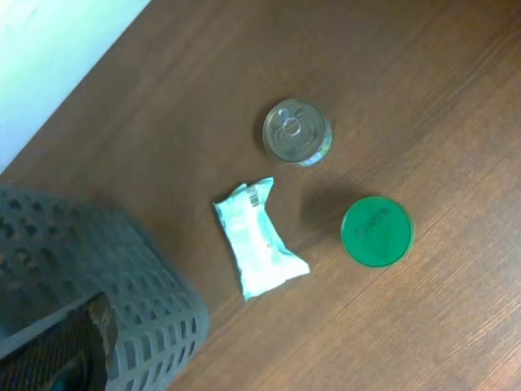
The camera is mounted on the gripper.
- width of the green-lidded jar near (x=377, y=232) in scene: 6.7 centimeters
